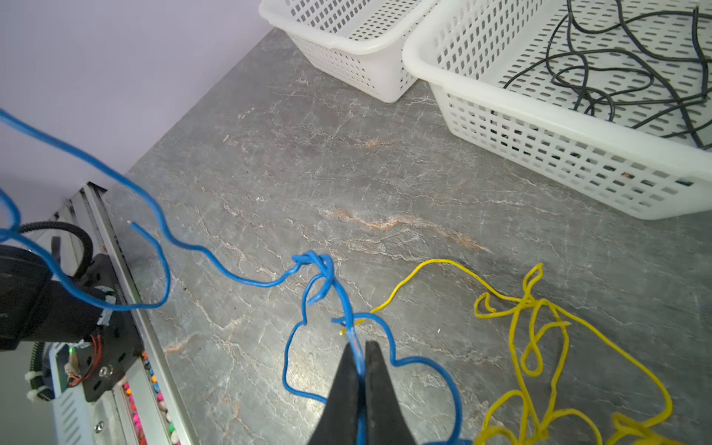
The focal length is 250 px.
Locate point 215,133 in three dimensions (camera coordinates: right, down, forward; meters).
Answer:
(-0.261, -0.136, 0.450)

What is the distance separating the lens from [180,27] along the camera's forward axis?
19.42 inches

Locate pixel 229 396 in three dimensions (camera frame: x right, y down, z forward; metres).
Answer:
(-0.128, 0.168, 0.245)

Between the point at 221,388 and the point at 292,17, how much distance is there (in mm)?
475

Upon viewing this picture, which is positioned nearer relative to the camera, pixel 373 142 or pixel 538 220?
pixel 538 220

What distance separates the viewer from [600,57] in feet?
0.894

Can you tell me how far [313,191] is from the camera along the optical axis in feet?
1.059

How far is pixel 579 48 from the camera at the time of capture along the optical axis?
11.31 inches

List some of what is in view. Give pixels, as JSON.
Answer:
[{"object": "blue cable", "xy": [320, 265]}, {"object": "yellow cable", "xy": [534, 304]}]

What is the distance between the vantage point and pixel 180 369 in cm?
27.3

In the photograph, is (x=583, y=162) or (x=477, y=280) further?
(x=477, y=280)

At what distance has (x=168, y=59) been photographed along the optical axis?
0.501 metres

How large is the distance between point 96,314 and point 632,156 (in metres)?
0.523

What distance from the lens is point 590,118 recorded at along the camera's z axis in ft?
0.471

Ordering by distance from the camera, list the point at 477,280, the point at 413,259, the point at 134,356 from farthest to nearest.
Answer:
the point at 134,356 → the point at 413,259 → the point at 477,280

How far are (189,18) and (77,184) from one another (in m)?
0.383

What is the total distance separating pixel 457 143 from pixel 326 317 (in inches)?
9.08

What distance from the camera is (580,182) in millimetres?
207
